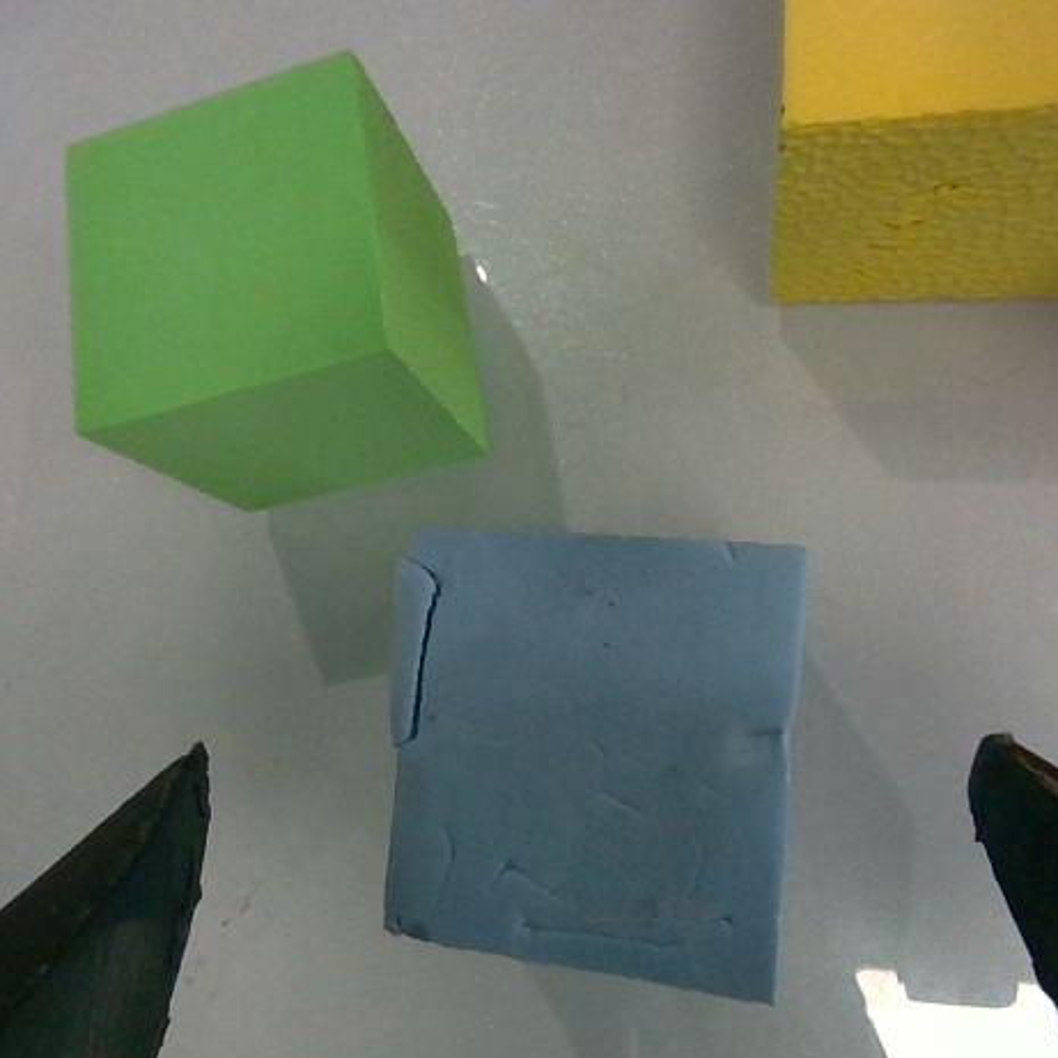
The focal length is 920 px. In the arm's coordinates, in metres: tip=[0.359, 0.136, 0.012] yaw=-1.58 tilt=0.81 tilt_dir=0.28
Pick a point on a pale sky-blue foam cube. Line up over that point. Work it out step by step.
Pale sky-blue foam cube: pixel (595, 760)
Where the gripper would land: (587, 771)
Error right in the image ≈ 0.001 m
Error up in the image ≈ 0.001 m
Image right, in the arm's axes = (cos(yaw), sin(yaw)) = (cos(-1.58), sin(-1.58)) = (-0.009, -1.000)
Image up, in the arm's axes = (-sin(yaw), cos(yaw)) = (1.000, -0.009)
Move = error right · image right + error up · image up = 0.001 · (-0.009, -1.000) + 0.001 · (1.000, -0.009) = (0.001, -0.001) m
Goal = tip + move = (0.359, 0.136) + (0.001, -0.001) = (0.360, 0.135) m
Distance to move = √(0.001² + (-0.001)²) = 0.001 m
Lined up already (within 0.02 m)? 0.001 < 0.02, so yes
